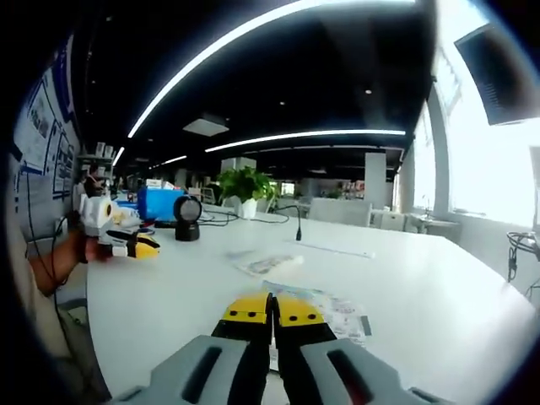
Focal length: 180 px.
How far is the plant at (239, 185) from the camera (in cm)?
105.1
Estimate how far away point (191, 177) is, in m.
5.388
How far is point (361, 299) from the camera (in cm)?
23.7
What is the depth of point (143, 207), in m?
0.664
